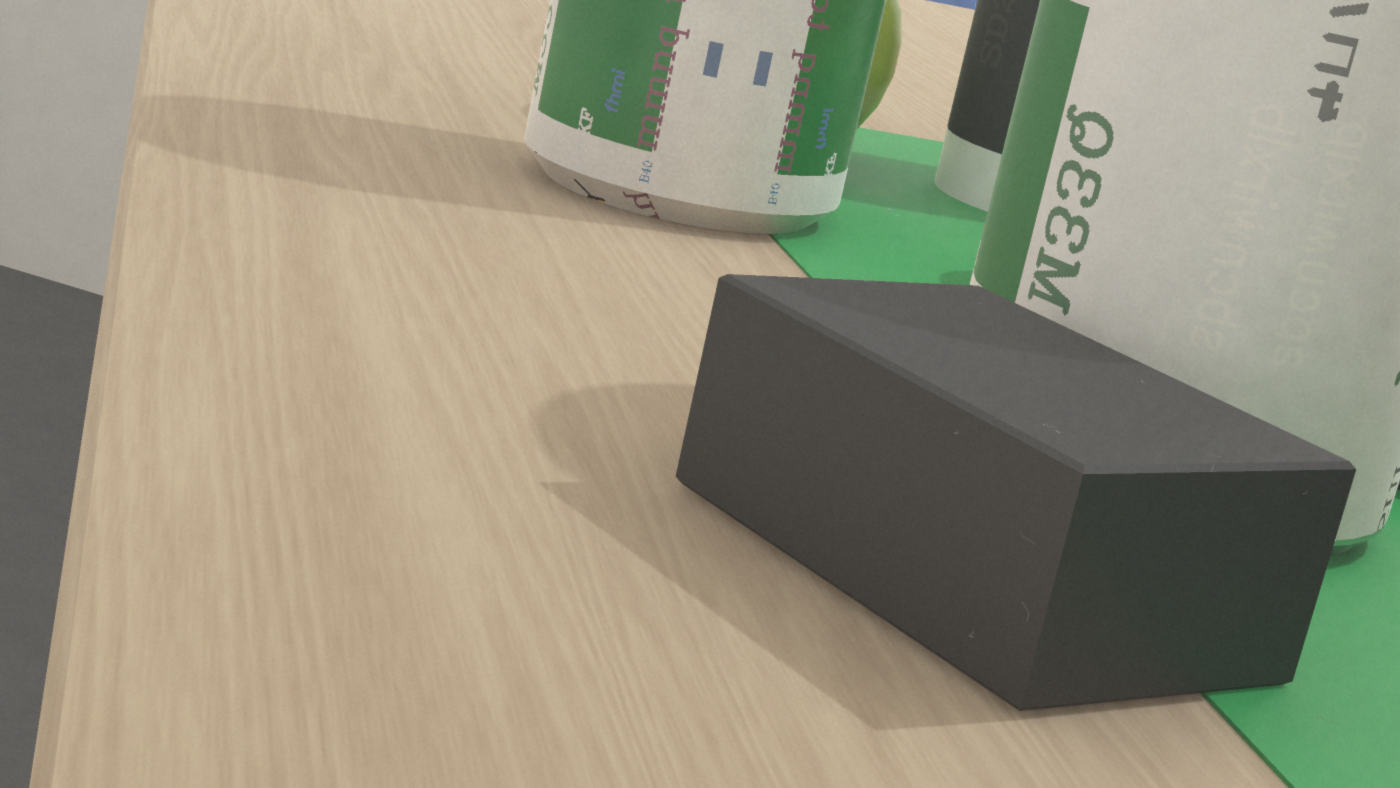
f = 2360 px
The box at (1012, 489) lies at roughly 281 mm from the camera.
Along the optical axis, the spot at (1226, 388) lies beyond the spot at (403, 523) by 47 mm.
In the depth comparison of the spot at (37, 55) and the spot at (700, 19), the closer one is the spot at (700, 19).
